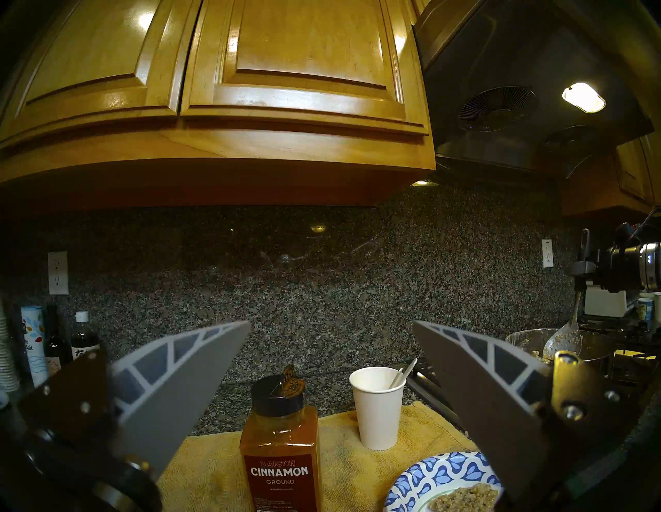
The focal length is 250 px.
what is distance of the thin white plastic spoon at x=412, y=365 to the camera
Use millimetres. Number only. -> 363
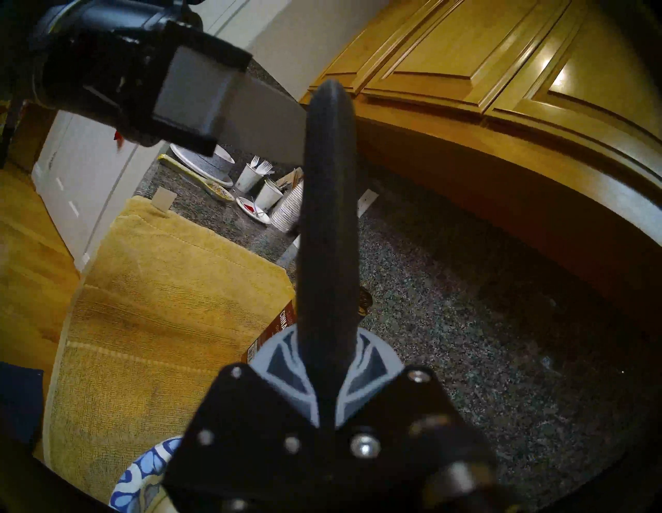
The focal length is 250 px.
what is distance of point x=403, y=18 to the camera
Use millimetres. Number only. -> 743
